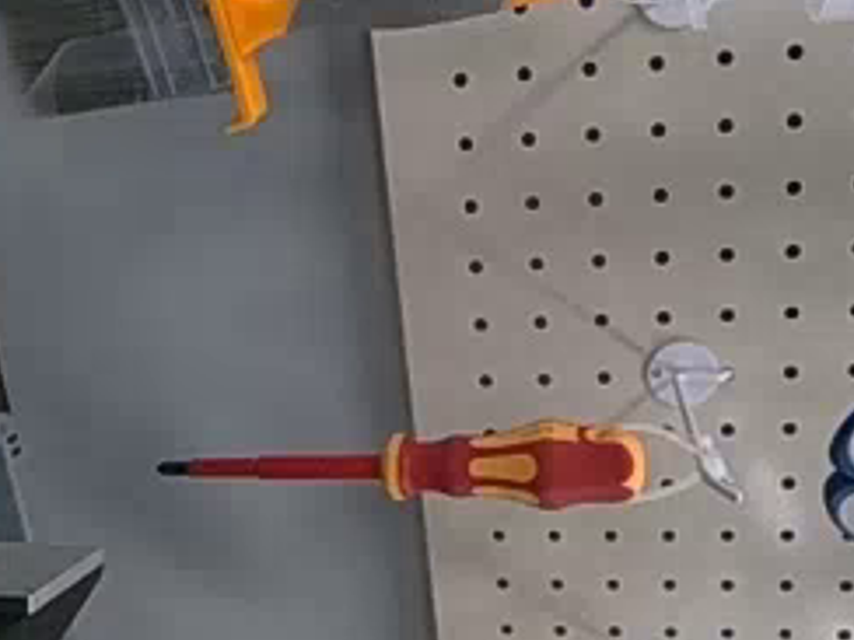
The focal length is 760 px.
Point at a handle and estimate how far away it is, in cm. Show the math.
Position in the image: (554, 463)
Edges: (383, 465), (645, 465)
Size in pixels = 645 - 383 = 262 px
Actual size ≈ 9.9 cm
Depth = focal length × actual size / size in pixels = 760 × 9.9 / 262 = 28.7 cm
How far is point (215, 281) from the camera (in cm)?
41.4
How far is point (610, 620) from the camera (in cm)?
40.0
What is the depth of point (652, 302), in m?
0.354
